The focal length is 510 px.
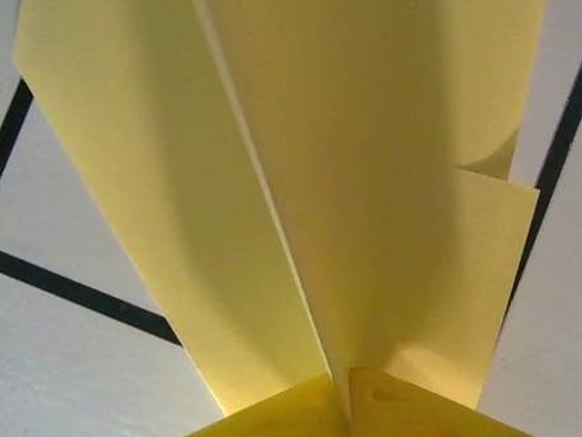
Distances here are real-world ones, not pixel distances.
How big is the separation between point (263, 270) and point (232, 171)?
19mm

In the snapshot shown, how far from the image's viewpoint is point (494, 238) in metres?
0.09

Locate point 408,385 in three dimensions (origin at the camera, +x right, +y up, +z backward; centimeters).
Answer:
(1.9, -2.7, -8.1)

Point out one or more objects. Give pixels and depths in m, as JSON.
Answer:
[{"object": "plane", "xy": [352, 128], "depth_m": 0.093}]

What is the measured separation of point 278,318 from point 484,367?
1.56 inches

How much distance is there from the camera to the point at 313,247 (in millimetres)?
94

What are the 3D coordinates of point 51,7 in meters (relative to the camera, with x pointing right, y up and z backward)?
(-0.045, 0.040, -0.100)

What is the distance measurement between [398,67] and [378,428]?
6.1 cm

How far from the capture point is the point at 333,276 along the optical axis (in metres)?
0.09

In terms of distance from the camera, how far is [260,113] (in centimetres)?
9.5

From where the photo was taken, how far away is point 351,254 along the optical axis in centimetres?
9.3

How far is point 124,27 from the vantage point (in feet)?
0.32

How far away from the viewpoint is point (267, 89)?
3.74 inches

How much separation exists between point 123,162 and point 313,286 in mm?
42

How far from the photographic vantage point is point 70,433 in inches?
3.99
